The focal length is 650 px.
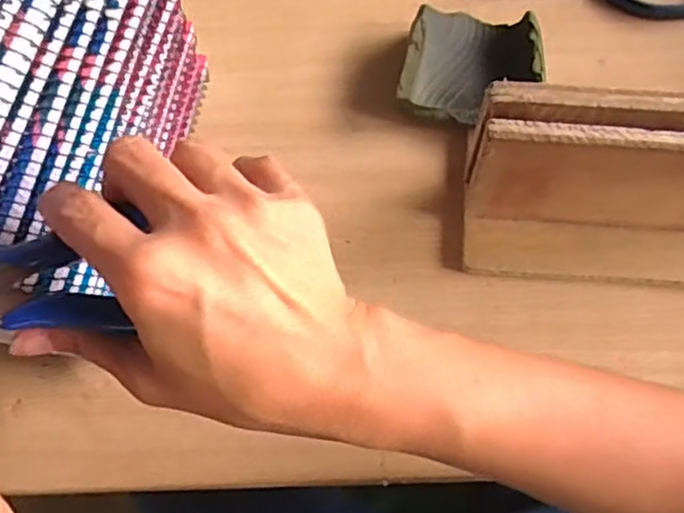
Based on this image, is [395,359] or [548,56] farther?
[548,56]

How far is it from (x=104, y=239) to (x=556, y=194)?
9.45 inches

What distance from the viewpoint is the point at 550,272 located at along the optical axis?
38.1 cm

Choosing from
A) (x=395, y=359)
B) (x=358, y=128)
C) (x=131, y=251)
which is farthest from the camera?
(x=358, y=128)

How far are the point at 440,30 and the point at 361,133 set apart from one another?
8.0 cm

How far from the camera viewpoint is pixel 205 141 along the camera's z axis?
43.0 centimetres

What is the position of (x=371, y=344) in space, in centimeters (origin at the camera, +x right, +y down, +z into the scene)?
(1.1, 3.2, 23.0)

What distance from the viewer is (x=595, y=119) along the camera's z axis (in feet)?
1.001

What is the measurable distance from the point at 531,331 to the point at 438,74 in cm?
16.9

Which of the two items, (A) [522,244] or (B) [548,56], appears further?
(B) [548,56]

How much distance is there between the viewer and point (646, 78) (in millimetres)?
435

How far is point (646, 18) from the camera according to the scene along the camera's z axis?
0.440 meters

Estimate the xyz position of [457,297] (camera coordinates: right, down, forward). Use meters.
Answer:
(0.071, 0.026, 0.390)

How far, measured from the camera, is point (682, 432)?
249 mm

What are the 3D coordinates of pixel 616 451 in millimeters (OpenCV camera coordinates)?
(107, 76, 240)

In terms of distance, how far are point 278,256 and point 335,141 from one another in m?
0.221

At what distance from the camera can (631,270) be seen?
1.234 ft

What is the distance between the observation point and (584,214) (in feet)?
1.200

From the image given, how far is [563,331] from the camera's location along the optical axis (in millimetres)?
379

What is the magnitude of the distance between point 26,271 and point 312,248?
10.3 centimetres

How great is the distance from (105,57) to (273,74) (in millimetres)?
150

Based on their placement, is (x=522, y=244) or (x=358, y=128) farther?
(x=358, y=128)

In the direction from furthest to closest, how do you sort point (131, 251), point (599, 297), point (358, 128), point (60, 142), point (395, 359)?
point (358, 128) → point (599, 297) → point (60, 142) → point (395, 359) → point (131, 251)
